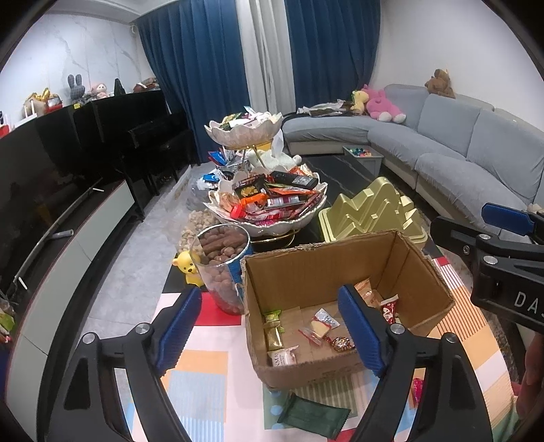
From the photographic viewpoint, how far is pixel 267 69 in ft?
6.071

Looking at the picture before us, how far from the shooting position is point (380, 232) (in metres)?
0.271

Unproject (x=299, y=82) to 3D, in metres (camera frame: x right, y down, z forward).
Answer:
(0.353, -1.758, 1.995)

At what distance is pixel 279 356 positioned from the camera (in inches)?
10.53

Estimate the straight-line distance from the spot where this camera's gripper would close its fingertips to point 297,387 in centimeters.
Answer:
20.8

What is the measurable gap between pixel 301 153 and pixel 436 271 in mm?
1713

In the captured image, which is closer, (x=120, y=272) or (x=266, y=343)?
(x=266, y=343)

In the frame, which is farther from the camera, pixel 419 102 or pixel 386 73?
pixel 386 73

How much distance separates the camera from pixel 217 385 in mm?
256

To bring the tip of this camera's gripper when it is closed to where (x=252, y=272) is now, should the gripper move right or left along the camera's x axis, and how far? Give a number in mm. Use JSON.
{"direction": "left", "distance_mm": 22}

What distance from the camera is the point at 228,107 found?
208.9cm

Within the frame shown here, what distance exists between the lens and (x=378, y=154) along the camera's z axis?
4.785 ft

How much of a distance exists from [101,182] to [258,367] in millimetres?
1783

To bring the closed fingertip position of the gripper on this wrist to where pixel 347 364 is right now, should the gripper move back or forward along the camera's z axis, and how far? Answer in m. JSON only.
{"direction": "forward", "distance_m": 0.048}

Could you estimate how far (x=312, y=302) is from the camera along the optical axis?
341 millimetres

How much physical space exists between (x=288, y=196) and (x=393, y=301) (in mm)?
287

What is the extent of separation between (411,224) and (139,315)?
1101mm

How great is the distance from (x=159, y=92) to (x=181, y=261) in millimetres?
2564

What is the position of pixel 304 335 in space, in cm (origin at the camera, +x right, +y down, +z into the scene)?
(5.6, 16.6, 30.3)

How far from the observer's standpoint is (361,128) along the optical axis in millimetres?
1564

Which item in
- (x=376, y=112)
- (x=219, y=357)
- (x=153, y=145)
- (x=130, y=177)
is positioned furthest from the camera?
(x=376, y=112)

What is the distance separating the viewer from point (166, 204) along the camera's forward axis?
1.309 feet

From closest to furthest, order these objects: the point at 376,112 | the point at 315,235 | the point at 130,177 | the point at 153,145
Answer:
the point at 315,235 → the point at 130,177 → the point at 153,145 → the point at 376,112

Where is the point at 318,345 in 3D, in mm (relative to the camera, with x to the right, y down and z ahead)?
(77, 180, 289)

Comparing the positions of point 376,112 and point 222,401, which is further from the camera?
point 376,112

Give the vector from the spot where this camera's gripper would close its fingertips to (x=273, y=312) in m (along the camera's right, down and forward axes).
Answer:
(0.007, 0.104, 0.206)

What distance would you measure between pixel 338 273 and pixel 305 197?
194mm
